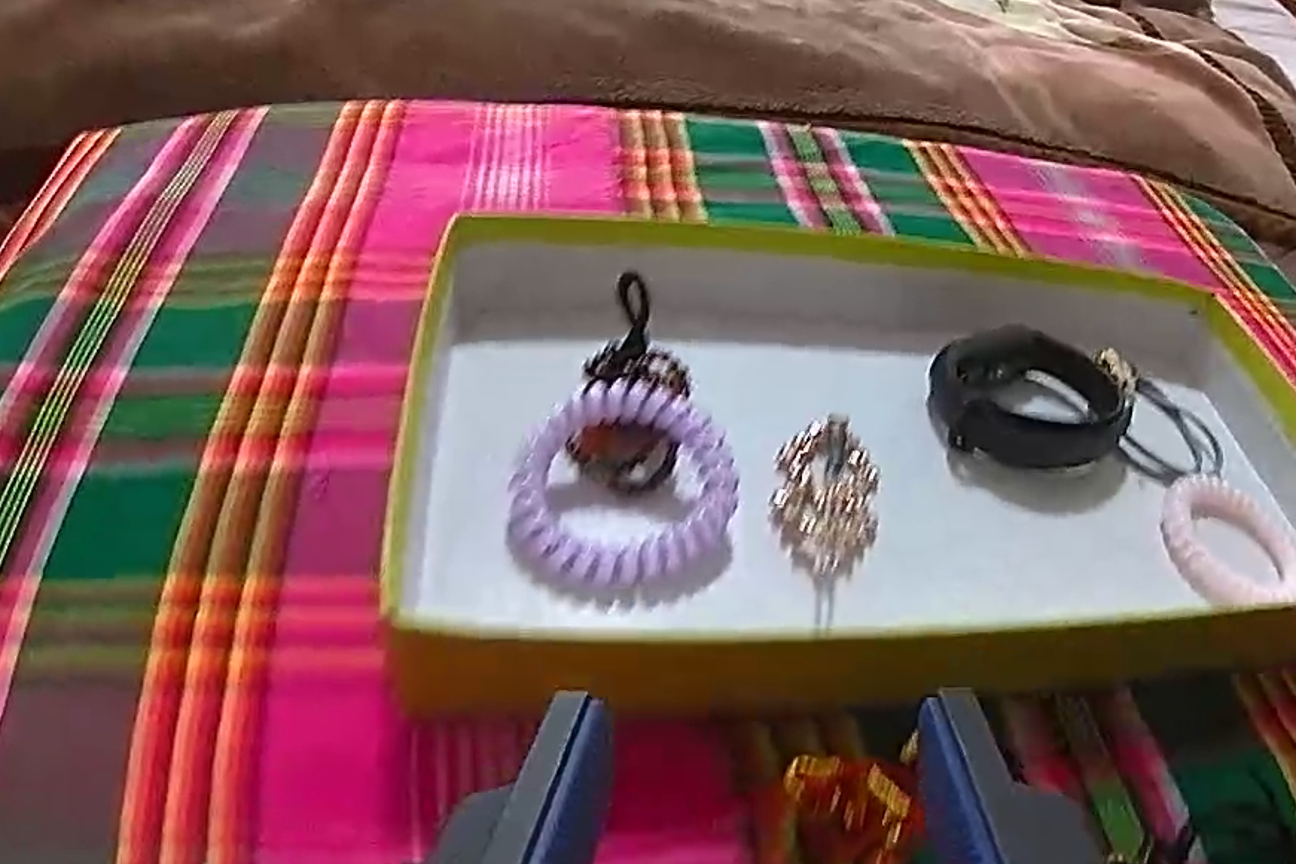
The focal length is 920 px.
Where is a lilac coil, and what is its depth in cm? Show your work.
Position in the image: (578, 561)
Opposite edges: (528, 443), (721, 539)
Size in the image = sqrt((721 - 528)**2 + (539 - 443)**2) = 216 px
Real size ~ 5.2 cm
Distance from the camera = focal length * real size / size in the image = 920 * 5.2 / 216 = 22.1 cm
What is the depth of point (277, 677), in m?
0.17
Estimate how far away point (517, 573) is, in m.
0.21
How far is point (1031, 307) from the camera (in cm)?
31.3
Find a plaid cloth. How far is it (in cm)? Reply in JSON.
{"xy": [91, 681], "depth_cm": 15.7}
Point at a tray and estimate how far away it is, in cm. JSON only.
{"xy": [1008, 580], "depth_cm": 23.5}
